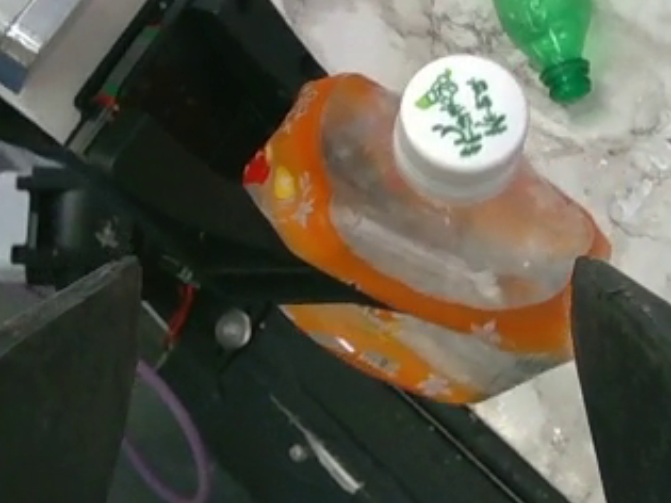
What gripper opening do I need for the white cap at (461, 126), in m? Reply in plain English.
Width-wise, the white cap at (461, 126) comes in at 0.029 m.
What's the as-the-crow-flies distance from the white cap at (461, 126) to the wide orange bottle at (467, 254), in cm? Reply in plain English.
Taking depth into account, the white cap at (461, 126) and the wide orange bottle at (467, 254) are 5.2 cm apart.
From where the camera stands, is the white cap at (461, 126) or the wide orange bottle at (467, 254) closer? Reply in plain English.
When the white cap at (461, 126) and the wide orange bottle at (467, 254) are compared by distance to the camera, the closer is the white cap.
